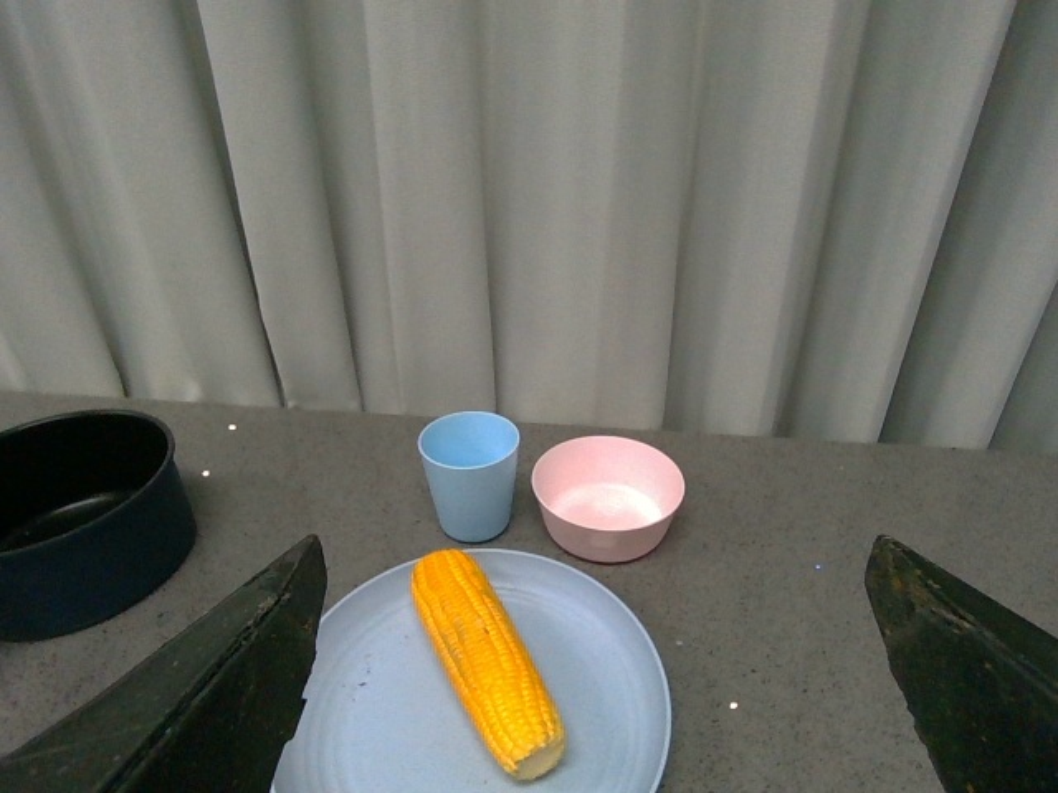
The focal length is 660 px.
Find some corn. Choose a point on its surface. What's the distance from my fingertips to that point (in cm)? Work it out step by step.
Where the fingertips would meet: at (581, 552), depth: about 10.0 cm
Corn: at (493, 676), depth: about 36.0 cm
Forward = object depth - fingertip depth = 36.0 - 10.0 = 26.0 cm
Right of the fingertips: about -2.8 cm
Down from the fingertips: about 12.7 cm
Straight-line distance = sqrt(forward^2 + right^2 + down^2) = sqrt(26.0^2 + (-2.8)^2 + 12.7^2) = 29.1 cm
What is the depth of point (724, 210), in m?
0.578
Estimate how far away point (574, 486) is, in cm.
57.0
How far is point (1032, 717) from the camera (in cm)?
7.1
